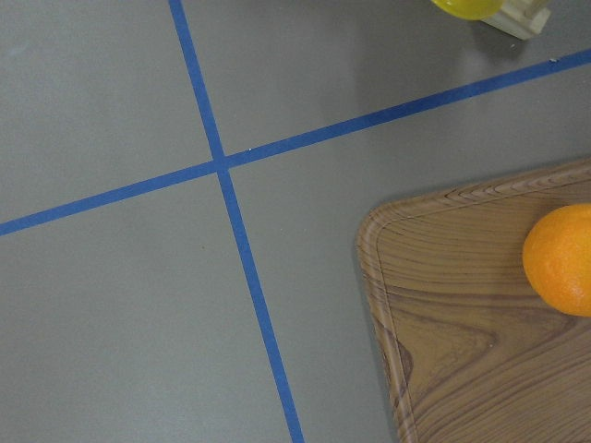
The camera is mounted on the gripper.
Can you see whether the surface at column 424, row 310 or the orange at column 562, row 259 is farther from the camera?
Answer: the surface at column 424, row 310
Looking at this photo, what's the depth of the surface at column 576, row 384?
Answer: 12.6 in
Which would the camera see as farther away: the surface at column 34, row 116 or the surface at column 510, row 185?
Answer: the surface at column 34, row 116
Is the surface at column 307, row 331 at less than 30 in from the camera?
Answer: yes
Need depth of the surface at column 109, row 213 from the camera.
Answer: 14.4 in
